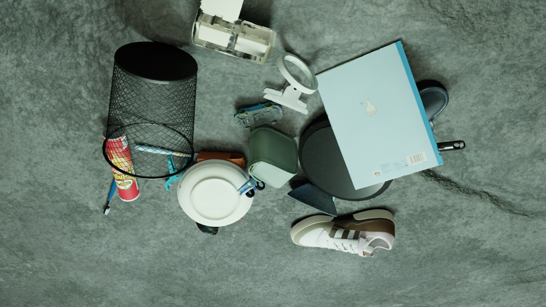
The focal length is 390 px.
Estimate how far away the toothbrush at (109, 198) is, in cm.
107.1
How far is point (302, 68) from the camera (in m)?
0.730
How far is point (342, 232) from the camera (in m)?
1.032
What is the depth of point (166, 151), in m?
0.939
